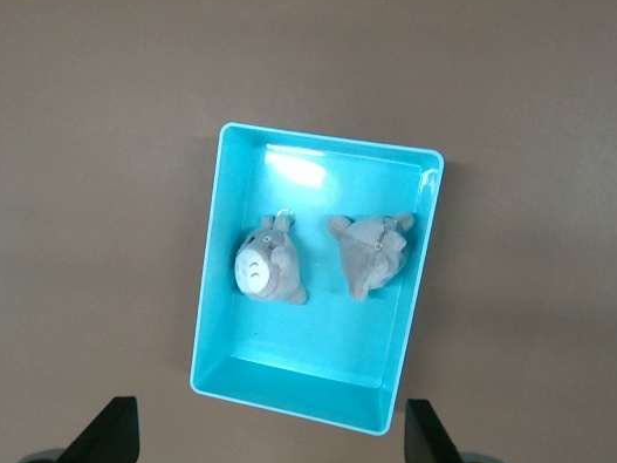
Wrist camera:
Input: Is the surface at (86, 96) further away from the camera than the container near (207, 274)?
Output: Yep
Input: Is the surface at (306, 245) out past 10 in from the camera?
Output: Yep
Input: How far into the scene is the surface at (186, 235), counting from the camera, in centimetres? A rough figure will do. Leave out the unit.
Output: 63
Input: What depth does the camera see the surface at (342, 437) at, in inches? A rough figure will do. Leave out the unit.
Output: 24
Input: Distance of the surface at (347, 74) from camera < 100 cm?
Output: Yep
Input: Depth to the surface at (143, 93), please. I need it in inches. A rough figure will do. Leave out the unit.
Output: 24
